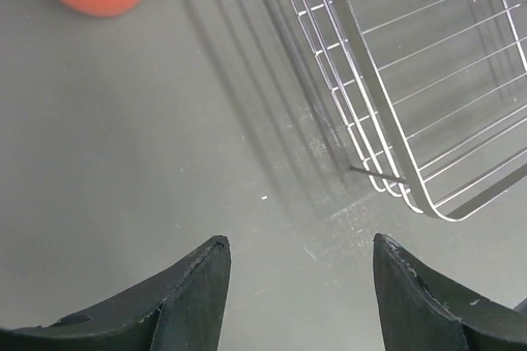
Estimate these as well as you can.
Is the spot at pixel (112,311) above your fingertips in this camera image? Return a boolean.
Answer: false
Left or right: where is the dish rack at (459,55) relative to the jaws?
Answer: right
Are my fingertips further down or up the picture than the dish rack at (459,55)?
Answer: down
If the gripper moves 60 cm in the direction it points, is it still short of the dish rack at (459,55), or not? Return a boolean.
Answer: false
